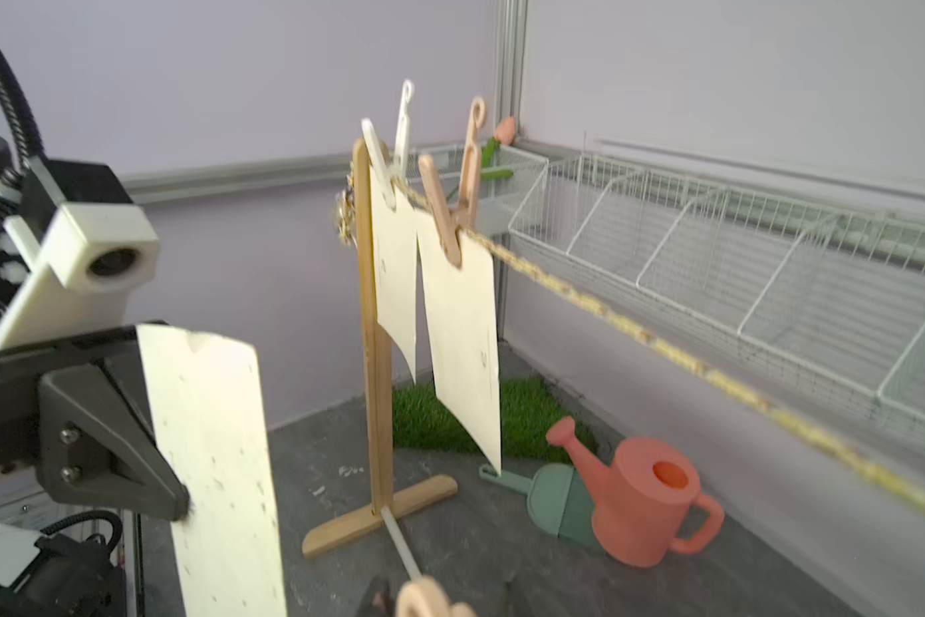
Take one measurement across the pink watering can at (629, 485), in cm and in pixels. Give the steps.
Actual size ≈ 12.2 cm
Opposite edges: (594, 510), (678, 451)
Size in the image = √((678 - 594)² + (510 - 451)²) = 103 px
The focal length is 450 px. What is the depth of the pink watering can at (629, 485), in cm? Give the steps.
Depth = focal length × actual size / size in the image = 450 × 12.2 / 103 = 53.3 cm
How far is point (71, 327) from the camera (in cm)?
20.1
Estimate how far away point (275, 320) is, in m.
0.76
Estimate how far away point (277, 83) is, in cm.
63.7
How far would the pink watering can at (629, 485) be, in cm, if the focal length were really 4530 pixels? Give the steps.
Depth = focal length × actual size / size in the image = 4530 × 12.2 / 103 = 536.6 cm
